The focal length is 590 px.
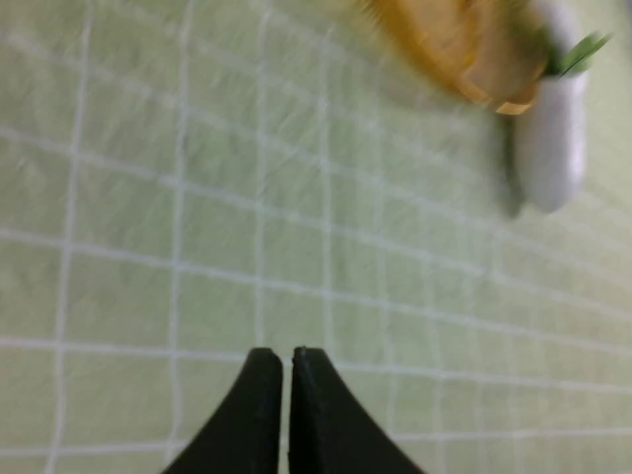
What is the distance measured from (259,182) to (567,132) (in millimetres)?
308

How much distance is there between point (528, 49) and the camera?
529 millimetres

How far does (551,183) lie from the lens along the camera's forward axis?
49.1 cm

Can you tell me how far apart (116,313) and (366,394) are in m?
0.153

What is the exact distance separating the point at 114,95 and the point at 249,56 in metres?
0.088

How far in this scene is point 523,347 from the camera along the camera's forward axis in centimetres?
47.0

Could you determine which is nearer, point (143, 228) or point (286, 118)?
point (143, 228)

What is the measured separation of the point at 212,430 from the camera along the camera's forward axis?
83mm

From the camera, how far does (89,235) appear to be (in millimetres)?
229

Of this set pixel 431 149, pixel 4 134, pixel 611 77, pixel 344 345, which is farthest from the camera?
pixel 611 77

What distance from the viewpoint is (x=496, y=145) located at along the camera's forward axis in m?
0.507

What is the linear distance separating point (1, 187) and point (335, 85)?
21.0 cm

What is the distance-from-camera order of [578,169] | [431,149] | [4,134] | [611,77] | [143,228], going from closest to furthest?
1. [4,134]
2. [143,228]
3. [431,149]
4. [578,169]
5. [611,77]

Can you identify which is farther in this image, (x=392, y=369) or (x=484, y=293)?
(x=484, y=293)

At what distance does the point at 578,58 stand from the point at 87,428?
497 millimetres

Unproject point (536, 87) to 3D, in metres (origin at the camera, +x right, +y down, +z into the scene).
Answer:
(0.180, -0.122, 0.504)

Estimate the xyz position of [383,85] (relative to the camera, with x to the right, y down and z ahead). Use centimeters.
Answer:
(4.4, -10.1, 39.9)

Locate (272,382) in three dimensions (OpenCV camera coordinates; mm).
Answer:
(-7, 24, 98)

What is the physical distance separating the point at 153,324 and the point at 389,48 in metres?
0.264

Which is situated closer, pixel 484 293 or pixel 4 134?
pixel 4 134

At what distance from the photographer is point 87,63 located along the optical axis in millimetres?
241

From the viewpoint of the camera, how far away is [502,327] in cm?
45.2

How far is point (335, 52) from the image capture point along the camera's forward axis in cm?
36.7
